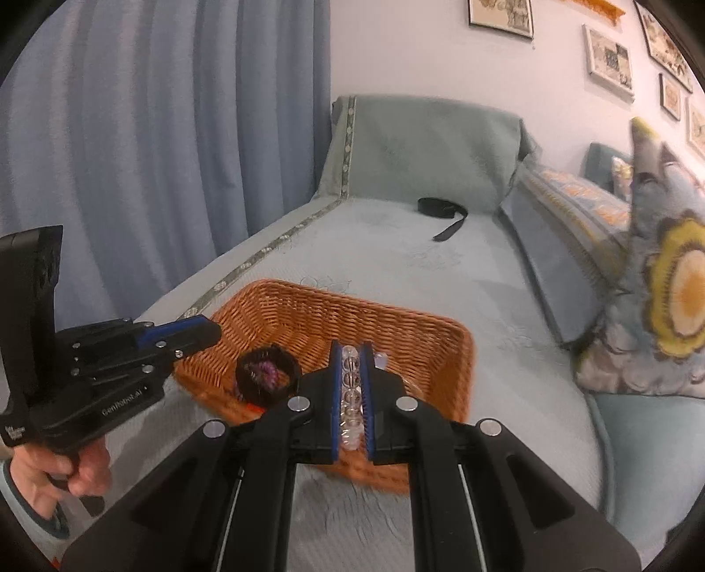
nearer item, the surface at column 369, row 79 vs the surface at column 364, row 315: surface at column 364, row 315
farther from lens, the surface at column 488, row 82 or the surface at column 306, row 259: surface at column 488, row 82
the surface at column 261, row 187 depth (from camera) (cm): 79.1
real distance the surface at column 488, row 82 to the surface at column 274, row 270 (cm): 114.9
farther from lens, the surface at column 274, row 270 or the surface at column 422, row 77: surface at column 422, row 77
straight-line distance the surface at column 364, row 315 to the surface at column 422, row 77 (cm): 113.8
